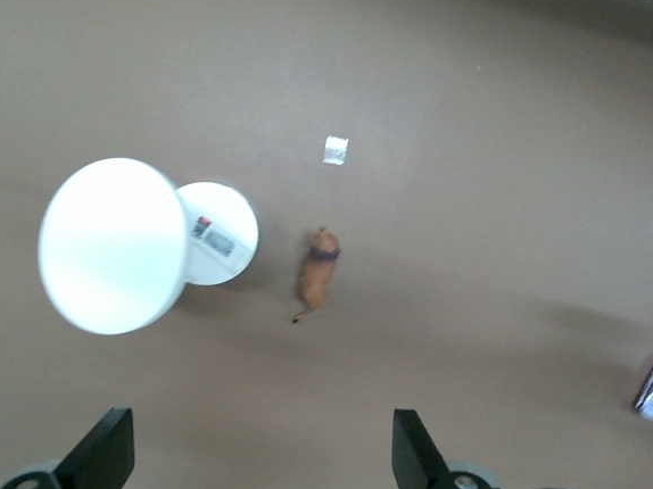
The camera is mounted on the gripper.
**If I want the jaws centered on the brown plush located at (x=320, y=264) vertically in the wrist view, how far up or down do I go? Measure in metres. Round it.**
up 0.02 m

**How far left or right should I steer the arm to line up with the brown plush located at (x=320, y=264)? Measure in metres. Round it.**
right 0.04 m

**How far ahead, along the approach direction, is the brown plush located at (x=320, y=264) from the gripper fingers? Measure in metres. Round it.**
0.32 m

